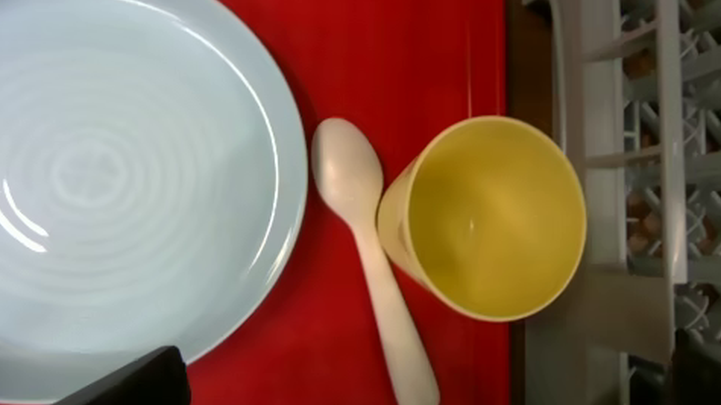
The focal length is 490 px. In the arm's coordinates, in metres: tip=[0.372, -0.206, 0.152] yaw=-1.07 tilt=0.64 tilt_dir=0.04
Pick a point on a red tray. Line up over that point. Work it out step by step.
Red tray: pixel (366, 0)
Going straight down, the gripper lands at: (328, 299)
Gap right in the picture ≈ 0.015 m
Gap up in the picture ≈ 0.156 m
Picture right, in the arm's axes = (cos(yaw), sin(yaw)) = (cos(-1.07), sin(-1.07)) = (0.480, -0.877)
Picture up, in the arm's axes = (-sin(yaw), cos(yaw)) = (0.877, 0.480)
Move = gap right * picture right + gap up * picture up = 0.015 * (0.480, -0.877) + 0.156 * (0.877, 0.480) = (0.144, 0.062) m
Goal = tip + move = (0.372, -0.206) + (0.144, 0.062) = (0.516, -0.144) m
Distance to move = sqrt(0.144^2 + 0.062^2) = 0.157 m
Lined up before moving (within 0.02 m)? 0.157 >= 0.02, so no
